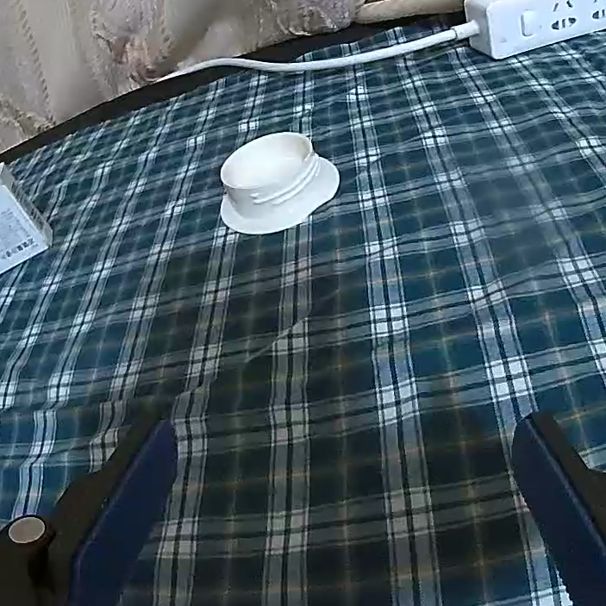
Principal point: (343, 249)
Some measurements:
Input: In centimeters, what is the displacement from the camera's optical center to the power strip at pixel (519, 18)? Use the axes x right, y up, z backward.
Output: (11.6, 17.7, -31.8)
